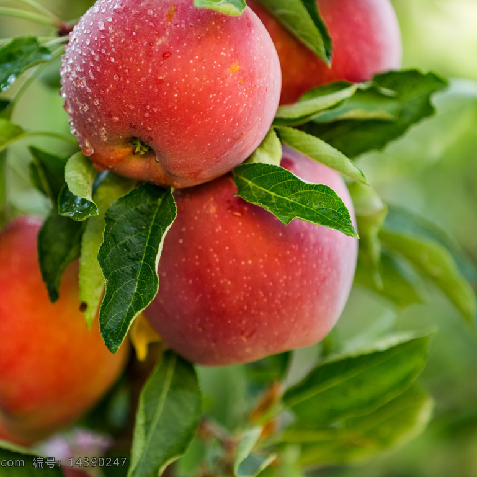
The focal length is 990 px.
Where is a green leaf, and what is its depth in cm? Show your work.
Position in the image: (133, 257)
Edges: (110, 349), (149, 183)
Size in pixels = sqrt((149 - 110)^2 + (349 - 183)^2) = 171 px
True size: about 5.3 cm
Depth = focal length * true size / size in pixels = 990 * 5.3 / 171 = 30.7 cm
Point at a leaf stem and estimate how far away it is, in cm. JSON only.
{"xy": [6, 12], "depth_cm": 36.7}
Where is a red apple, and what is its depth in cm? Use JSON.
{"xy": [7, 342], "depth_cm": 38.4}
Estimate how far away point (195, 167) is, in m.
0.316
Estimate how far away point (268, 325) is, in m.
0.338
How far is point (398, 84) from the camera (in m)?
0.380
